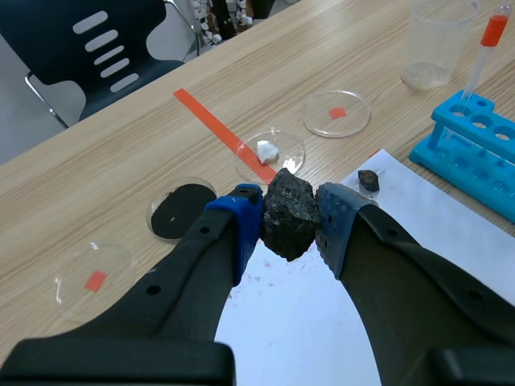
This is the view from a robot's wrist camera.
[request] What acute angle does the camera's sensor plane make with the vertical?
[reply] 53°.
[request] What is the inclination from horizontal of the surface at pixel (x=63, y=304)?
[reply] 0°.
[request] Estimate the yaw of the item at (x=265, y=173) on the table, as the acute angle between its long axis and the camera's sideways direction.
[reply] 54°.
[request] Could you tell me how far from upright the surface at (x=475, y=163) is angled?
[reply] 87°.
